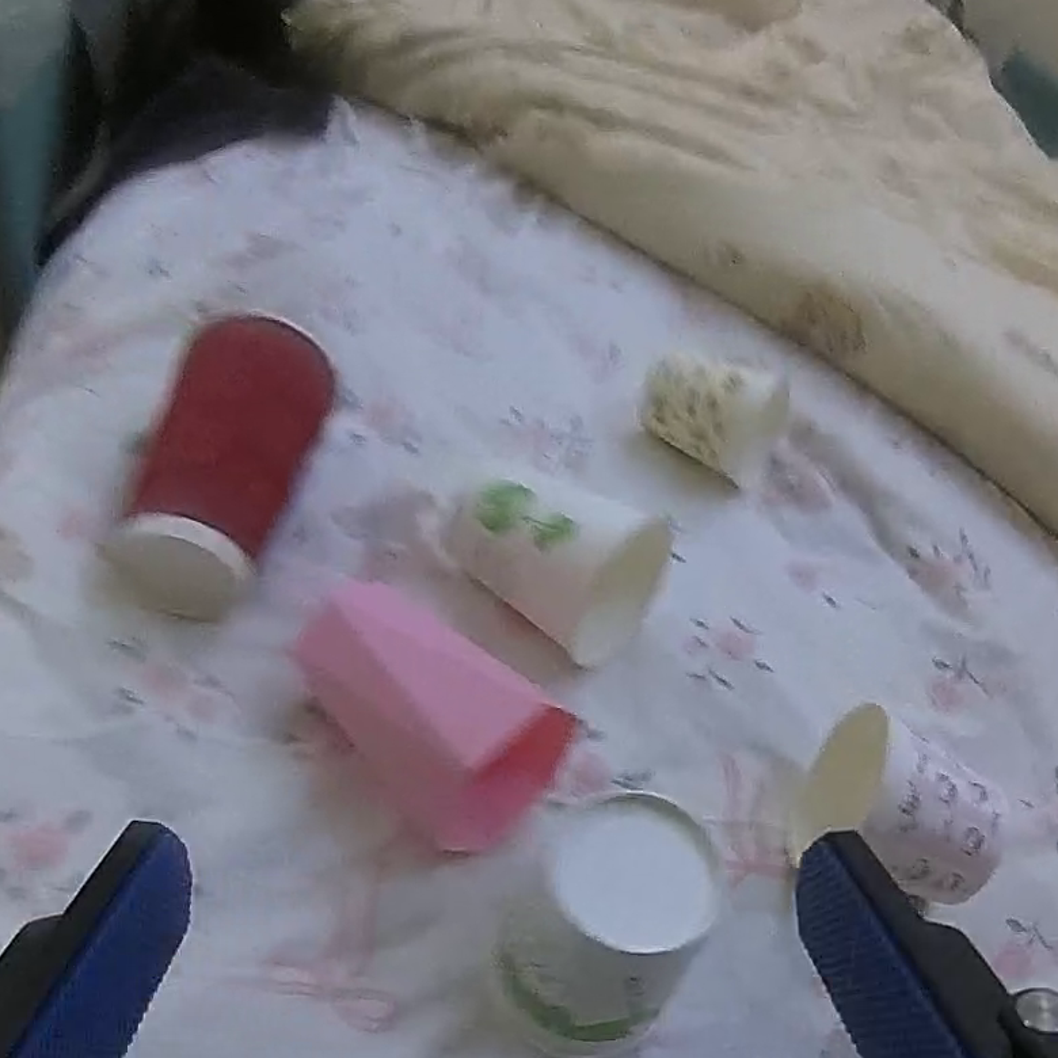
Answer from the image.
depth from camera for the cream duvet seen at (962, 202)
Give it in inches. 27.0 in
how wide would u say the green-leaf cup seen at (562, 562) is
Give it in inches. 2.3 in
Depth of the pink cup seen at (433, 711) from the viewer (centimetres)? 27.0 cm
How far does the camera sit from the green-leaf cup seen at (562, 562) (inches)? 12.8 in
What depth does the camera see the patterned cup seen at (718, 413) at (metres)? 0.429 m
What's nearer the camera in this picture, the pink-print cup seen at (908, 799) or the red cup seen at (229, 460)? the pink-print cup
